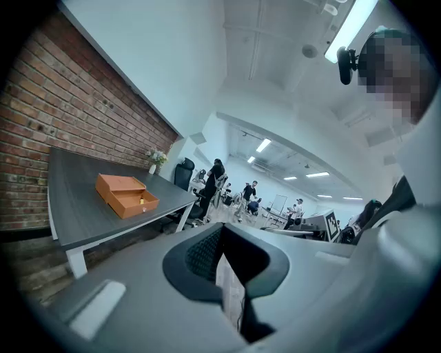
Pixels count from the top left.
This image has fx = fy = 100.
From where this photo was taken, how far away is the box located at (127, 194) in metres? 0.41 m
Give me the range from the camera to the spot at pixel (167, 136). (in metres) 1.32 m
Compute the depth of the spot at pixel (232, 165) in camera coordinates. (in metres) 5.36 m
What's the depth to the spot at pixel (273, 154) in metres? 4.19 m
